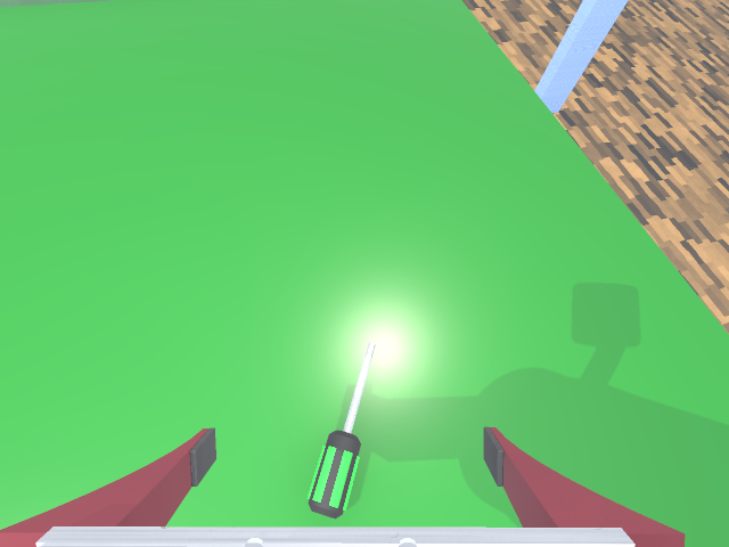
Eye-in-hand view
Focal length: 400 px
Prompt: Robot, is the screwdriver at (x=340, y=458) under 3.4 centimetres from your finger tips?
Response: Nope.

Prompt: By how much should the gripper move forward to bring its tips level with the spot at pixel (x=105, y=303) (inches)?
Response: About 4.6 inches.

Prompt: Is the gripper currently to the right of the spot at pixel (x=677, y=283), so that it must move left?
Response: Nope.

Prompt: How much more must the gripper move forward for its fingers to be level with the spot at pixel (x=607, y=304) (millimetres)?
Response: About 167 millimetres.

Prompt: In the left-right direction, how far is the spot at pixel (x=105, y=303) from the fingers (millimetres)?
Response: Left 171 millimetres.

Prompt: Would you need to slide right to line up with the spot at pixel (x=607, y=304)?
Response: Yep.

